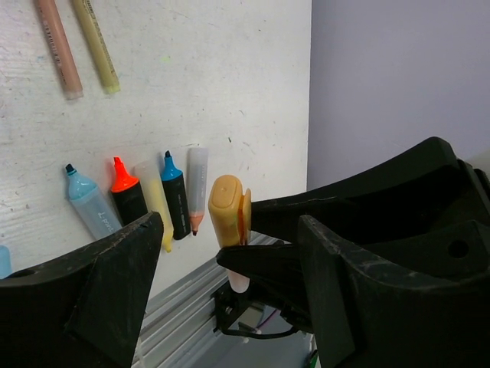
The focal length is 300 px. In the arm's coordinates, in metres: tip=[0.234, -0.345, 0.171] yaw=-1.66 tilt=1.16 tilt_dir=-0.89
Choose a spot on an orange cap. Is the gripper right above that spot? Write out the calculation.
Orange cap: at (125, 182)
Going straight down, the gripper lands at: (228, 220)
Gap right in the picture ~ 0.047 m (measured parallel to the ground, though from here the point appears left of the landing spot)
Gap up in the picture ~ -0.001 m
Picture right, in the arm's axes = (cos(yaw), sin(yaw)) = (cos(-1.66), sin(-1.66)) = (-0.089, -0.996)
Picture up, in the arm's axes = (-sin(yaw), cos(yaw)) = (0.996, -0.089)
Move = gap right * picture right + gap up * picture up = 0.047 * (-0.089, -0.996) + (-0.001) * (0.996, -0.089) = (-0.005, -0.047) m
Target = tip + move = (0.234, -0.345) + (-0.005, -0.047) = (0.229, -0.392) m
Length of the move = sqrt((-0.005)**2 + (-0.047)**2) = 0.047 m
Lined up (within 0.02 m)? 0.047 >= 0.02, so no
